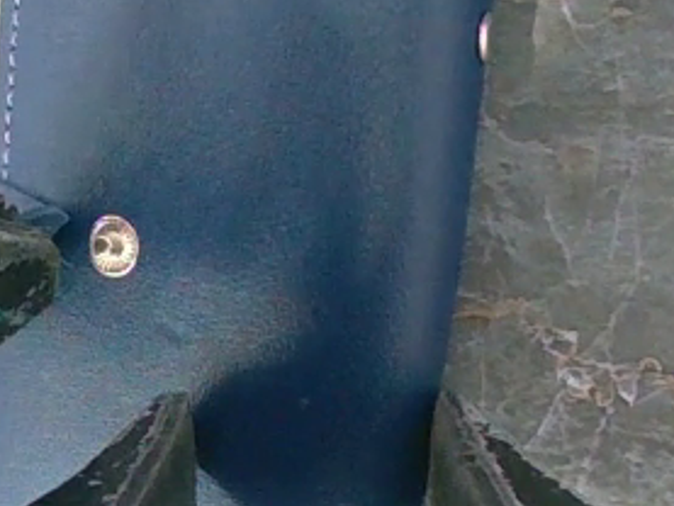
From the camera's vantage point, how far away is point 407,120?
13.6 cm

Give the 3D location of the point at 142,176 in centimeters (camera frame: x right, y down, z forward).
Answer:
(-2.8, -1.1, 15.0)

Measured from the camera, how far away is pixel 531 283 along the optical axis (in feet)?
0.48

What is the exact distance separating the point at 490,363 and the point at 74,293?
62mm

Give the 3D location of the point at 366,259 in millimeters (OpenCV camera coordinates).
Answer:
(4, 1, 139)

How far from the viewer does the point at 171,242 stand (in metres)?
0.15

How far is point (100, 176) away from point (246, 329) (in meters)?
0.03

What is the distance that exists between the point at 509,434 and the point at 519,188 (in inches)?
1.37

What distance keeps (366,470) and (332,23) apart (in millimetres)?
60

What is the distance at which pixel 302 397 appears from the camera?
0.14 m

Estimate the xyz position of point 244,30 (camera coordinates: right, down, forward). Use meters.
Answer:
(-0.012, -0.030, 0.142)

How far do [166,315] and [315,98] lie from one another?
38 mm

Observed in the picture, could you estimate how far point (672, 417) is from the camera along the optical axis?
0.14 meters

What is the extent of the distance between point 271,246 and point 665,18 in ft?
0.20

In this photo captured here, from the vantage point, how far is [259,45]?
0.14 metres

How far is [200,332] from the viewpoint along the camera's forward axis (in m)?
0.15

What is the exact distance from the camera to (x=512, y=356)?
0.15m

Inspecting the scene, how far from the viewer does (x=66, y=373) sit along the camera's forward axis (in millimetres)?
159
